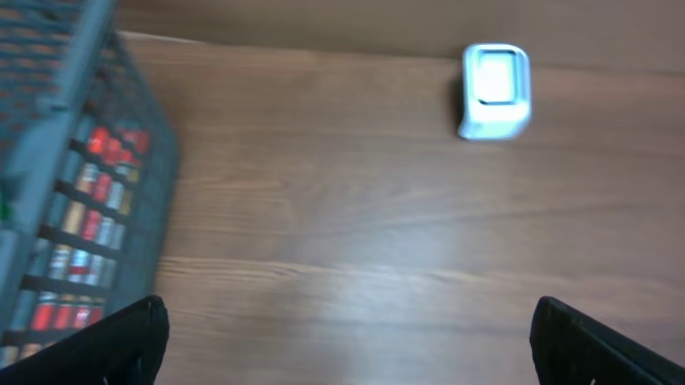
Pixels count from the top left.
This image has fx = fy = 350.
How far are the pincers' tips from the basket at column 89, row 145?
Answer: 30.8 centimeters
